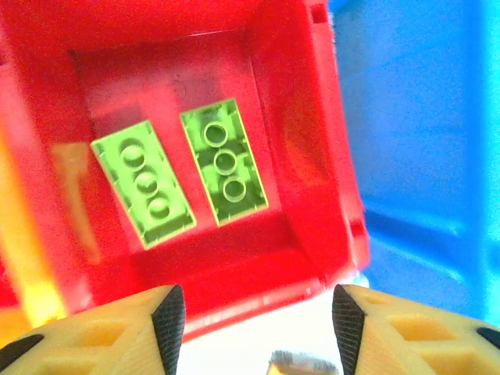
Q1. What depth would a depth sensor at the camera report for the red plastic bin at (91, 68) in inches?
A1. 6.4

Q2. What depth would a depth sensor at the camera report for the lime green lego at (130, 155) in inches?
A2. 6.4

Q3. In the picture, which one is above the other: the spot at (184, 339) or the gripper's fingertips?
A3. the gripper's fingertips

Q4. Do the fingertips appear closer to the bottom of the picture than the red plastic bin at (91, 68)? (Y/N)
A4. Y

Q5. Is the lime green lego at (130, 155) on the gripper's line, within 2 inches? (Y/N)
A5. N

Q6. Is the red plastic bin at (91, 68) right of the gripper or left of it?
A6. left

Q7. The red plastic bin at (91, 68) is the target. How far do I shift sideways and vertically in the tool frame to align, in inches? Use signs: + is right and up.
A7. [-3.5, 2.3]

